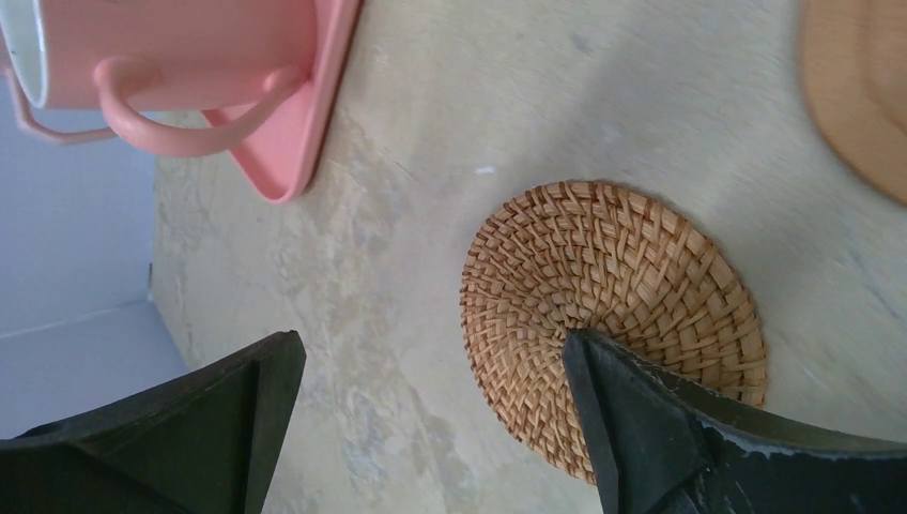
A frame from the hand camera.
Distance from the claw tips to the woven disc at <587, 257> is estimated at 2 inches.
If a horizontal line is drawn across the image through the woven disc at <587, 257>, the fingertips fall below it.
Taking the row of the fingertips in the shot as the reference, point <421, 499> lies below it.
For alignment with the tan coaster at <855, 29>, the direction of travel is right.
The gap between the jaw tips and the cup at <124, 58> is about 6 inches.
